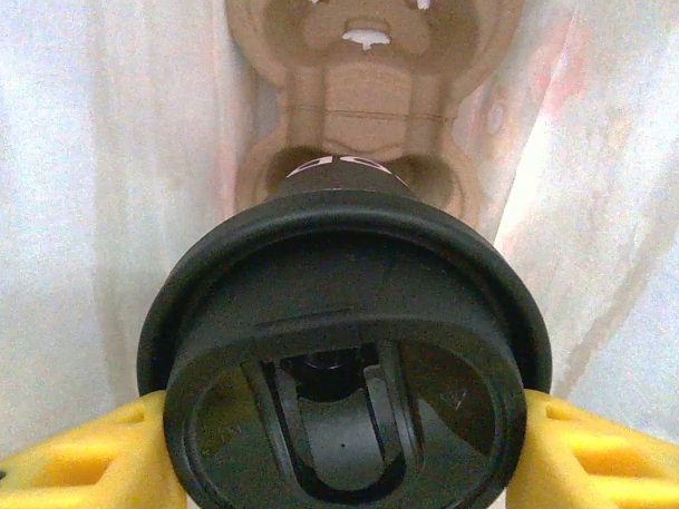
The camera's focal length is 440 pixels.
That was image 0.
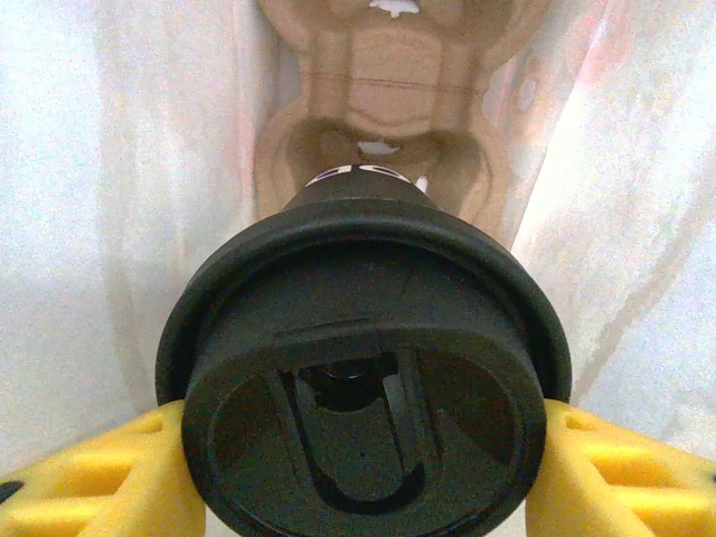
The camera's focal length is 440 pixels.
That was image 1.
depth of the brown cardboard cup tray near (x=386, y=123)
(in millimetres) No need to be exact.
Approx. 218 mm.
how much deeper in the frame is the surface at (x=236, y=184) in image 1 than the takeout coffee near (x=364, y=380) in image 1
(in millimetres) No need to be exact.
Approx. 152 mm.
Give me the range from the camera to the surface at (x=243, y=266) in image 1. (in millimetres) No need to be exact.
Approx. 80 mm.
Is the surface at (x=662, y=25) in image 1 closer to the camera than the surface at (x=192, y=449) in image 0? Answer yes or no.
No.
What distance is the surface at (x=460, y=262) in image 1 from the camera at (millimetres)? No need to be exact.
Approx. 81 mm.
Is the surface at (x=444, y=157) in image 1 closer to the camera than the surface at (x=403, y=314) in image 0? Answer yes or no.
No.
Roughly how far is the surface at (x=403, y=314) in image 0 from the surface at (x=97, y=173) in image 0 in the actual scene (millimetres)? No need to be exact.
Approx. 218 mm.
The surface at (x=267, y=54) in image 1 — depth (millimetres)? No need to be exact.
Approx. 203 mm.
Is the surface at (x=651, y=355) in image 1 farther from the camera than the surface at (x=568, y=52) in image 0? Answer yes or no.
Yes.
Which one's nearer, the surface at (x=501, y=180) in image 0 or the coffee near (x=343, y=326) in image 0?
The coffee near (x=343, y=326) in image 0.
